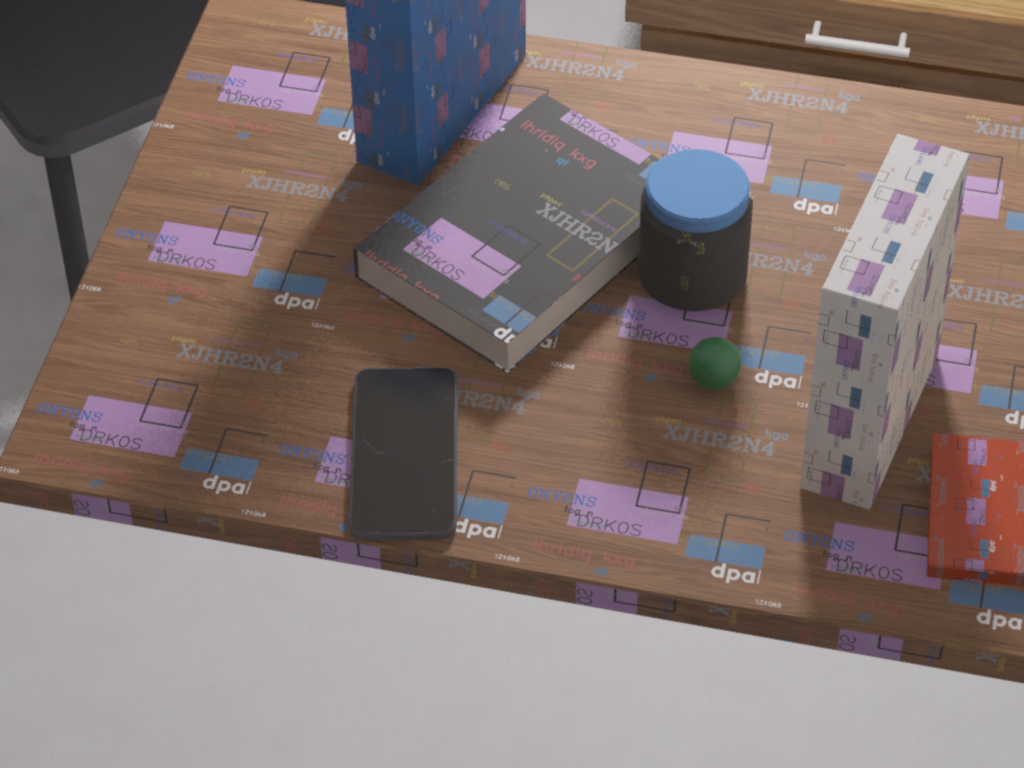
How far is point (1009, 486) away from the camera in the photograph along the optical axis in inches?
77.31

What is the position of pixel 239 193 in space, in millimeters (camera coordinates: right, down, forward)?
(-217, -152, 2187)

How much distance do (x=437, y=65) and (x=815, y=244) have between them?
32.7cm

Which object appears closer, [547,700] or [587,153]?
[587,153]

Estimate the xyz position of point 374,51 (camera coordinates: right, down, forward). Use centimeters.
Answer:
(-10.6, -25.5, 210.5)

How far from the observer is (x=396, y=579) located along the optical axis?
3.046 m

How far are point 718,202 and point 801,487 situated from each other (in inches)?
8.78

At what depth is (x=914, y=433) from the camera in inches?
79.34

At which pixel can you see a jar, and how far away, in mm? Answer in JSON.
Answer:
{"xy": [695, 230], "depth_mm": 2029}

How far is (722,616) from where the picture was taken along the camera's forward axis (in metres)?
1.921

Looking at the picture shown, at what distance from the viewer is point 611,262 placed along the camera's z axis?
210.6 centimetres

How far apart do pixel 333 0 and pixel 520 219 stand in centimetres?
94.6

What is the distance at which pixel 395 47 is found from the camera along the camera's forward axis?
2.089 m

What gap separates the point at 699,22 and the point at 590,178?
1211mm

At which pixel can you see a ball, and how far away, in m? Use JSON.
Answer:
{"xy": [714, 363], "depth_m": 2.016}

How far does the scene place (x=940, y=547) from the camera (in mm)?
1928

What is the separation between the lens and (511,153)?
2.165 metres

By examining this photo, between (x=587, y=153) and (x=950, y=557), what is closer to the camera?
(x=950, y=557)

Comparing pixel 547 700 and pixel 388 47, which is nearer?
pixel 388 47
